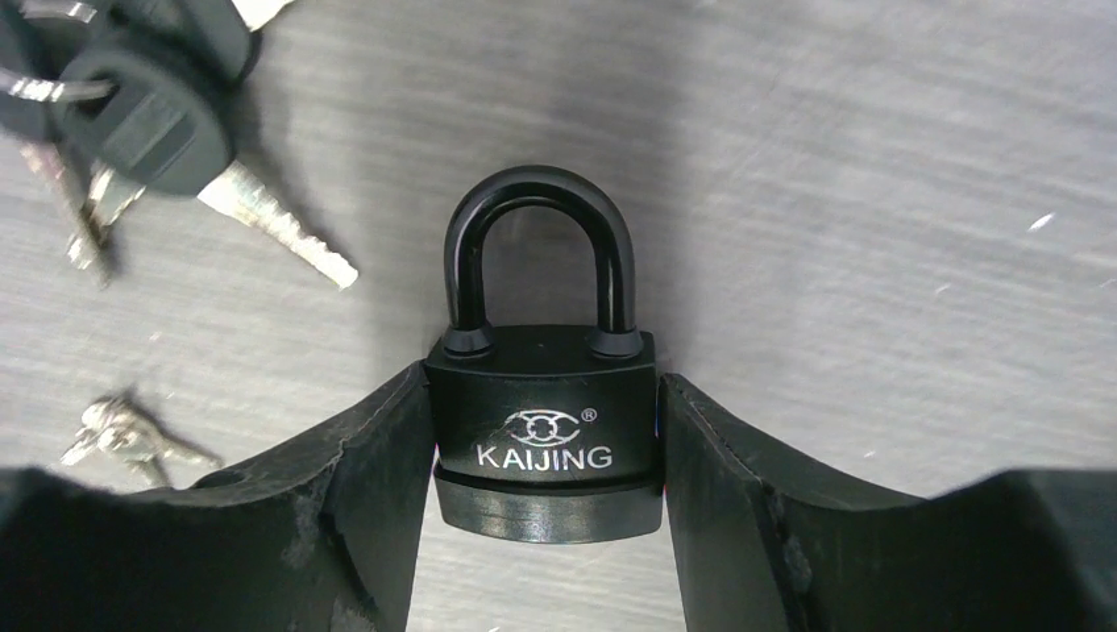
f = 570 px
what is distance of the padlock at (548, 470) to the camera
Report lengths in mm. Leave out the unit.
130
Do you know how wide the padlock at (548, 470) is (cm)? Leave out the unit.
5.3
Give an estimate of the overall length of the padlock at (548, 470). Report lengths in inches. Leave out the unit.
3.4
